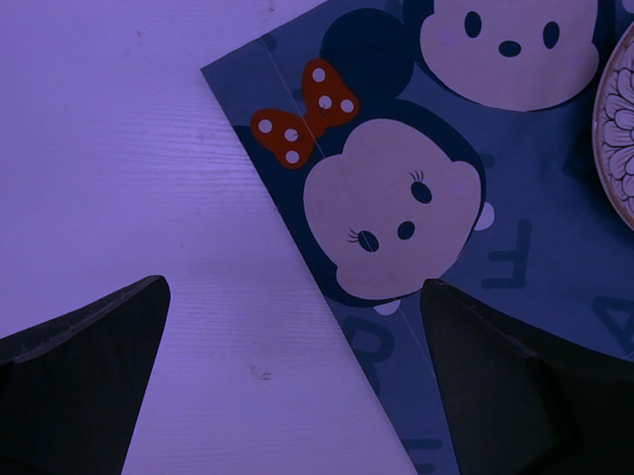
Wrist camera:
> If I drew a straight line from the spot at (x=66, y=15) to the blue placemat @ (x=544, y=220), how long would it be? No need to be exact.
38 centimetres
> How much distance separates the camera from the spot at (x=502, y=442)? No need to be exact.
9 centimetres
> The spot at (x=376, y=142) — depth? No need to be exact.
32 centimetres
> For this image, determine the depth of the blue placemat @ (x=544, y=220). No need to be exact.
34 centimetres
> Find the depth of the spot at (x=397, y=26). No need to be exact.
31 centimetres
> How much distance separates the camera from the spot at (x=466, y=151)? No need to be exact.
33 centimetres
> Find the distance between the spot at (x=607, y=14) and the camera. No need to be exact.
33 centimetres
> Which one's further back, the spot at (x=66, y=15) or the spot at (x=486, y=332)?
The spot at (x=66, y=15)
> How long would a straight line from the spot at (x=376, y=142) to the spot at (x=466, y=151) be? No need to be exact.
7 centimetres
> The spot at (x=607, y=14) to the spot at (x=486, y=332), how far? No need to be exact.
35 centimetres
